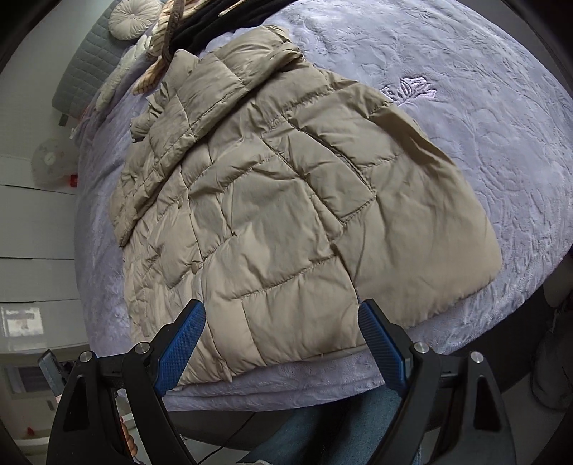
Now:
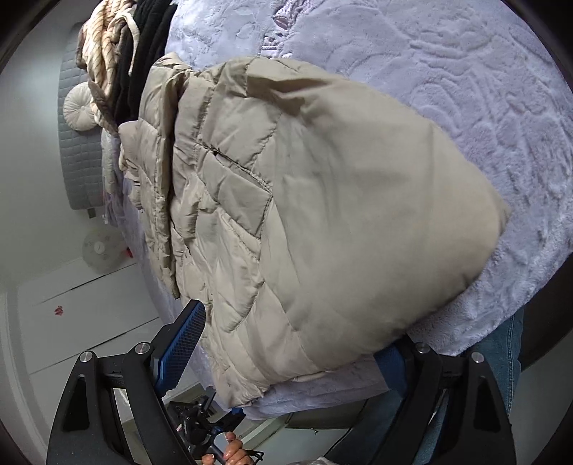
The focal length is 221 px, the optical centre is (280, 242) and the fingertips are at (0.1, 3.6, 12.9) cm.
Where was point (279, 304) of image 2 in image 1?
[348, 279]
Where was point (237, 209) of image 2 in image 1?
[333, 191]
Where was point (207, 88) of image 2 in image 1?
[324, 84]
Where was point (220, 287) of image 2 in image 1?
[247, 249]
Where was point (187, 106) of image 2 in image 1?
[296, 83]
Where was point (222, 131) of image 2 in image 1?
[333, 126]
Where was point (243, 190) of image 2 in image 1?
[350, 181]
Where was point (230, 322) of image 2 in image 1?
[241, 289]
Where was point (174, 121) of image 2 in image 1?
[264, 83]
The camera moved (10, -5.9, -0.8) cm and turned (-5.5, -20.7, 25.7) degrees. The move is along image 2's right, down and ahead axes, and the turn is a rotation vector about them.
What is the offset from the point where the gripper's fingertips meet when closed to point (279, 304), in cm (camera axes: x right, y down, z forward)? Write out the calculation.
Same point in image 1: (348, 279)
Lens distortion: small
With the camera's turn undone = (348, 279) rotated by (5.5, 20.7, -25.7) degrees = (455, 203)
Disparity in x = 455 − 279 = 176 px
Pixels from centre = 455 − 280 = 175 px
Depth = (focal length × move right − pixels from centre × move ahead) / disparity = (221 × 10 − 175 × (-0.8)) / 176 = (2210 − (-140)) / 176 = 2350 / 176 = 13.4 cm
Right of the camera = (x − centre x) × depth / focal length = (279 − 280) × 13.4 / 221 = -0.1 cm
Down from the camera = (y − centre y) × depth / focal length = (304 − 242) × 13.4 / 221 = 3.8 cm
Offset = (right, down, depth) − fingertips = (-0.1, 3.8, 13.4) − (0.1, 3.6, 12.9) = (-0.2, 0.2, 0.5) cm
Between the fingers? yes
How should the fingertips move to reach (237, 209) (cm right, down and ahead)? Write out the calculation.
Same point in image 1: (333, 191)
Lens distortion: small
With the camera's turn undone = (333, 191) rotated by (5.5, 20.7, -25.7) degrees = (390, 118)
Disparity in x = 390 − 237 = 153 px
Pixels from centre = 390 − 280 = 110 px
Depth = (focal length × move right − pixels from centre × move ahead) / disparity = (221 × 10 − 110 × (-0.8)) / 153 = (2210 − (-88)) / 153 = 2298 / 153 = 15.0 cm
Right of the camera = (x − centre x) × depth / focal length = (237 − 280) × 15.0 / 221 = -2.9 cm
Down from the camera = (y − centre y) × depth / focal length = (209 − 242) × 15.0 / 221 = -2.2 cm
Offset = (right, down, depth) − fingertips = (-2.9, -2.2, 15.0) − (0.1, 3.6, 12.9) = (-3.0, -5.8, 2.1) cm
Between the fingers? no
